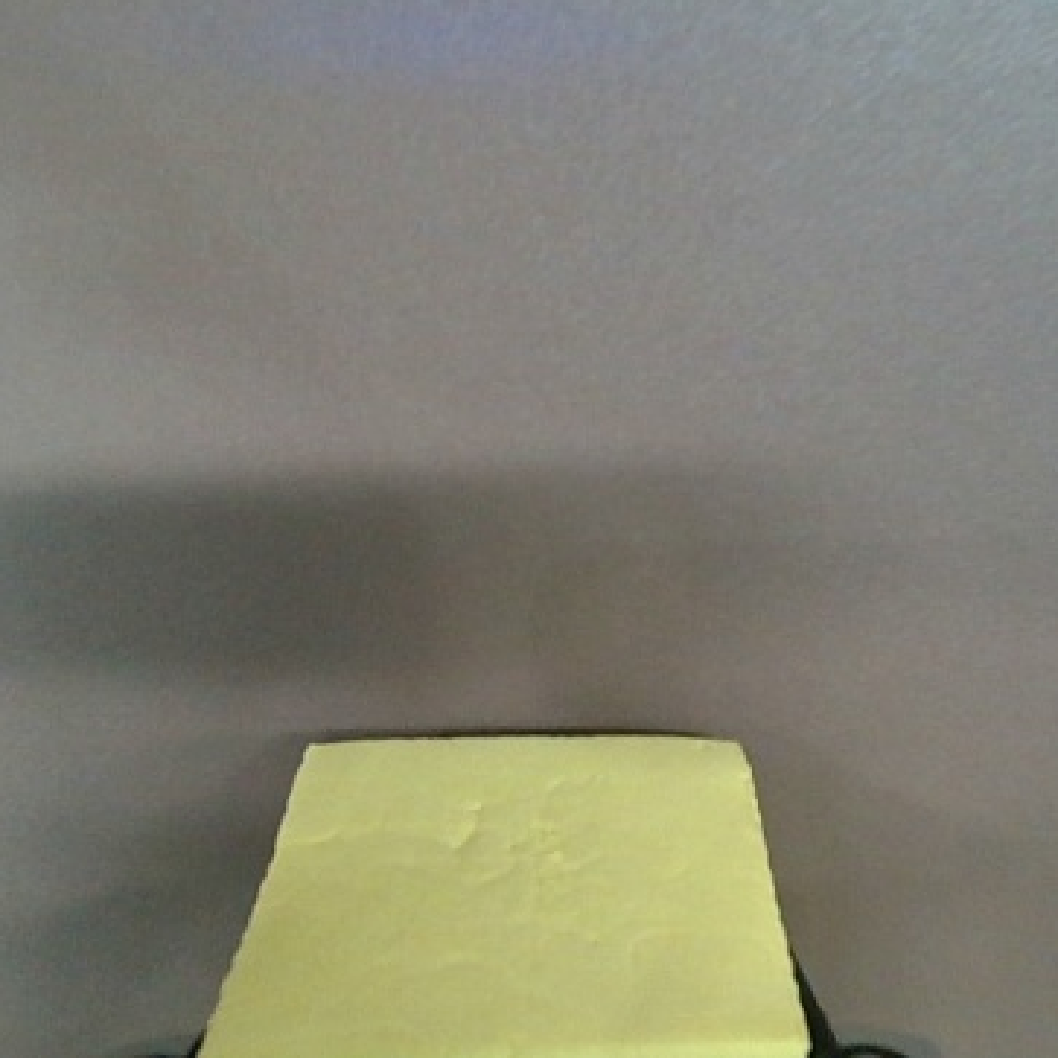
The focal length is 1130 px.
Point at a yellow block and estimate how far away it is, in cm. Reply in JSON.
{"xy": [505, 1021], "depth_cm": 11.0}
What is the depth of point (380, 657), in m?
0.174
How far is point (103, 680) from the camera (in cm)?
17.9
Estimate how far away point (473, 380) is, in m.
0.161
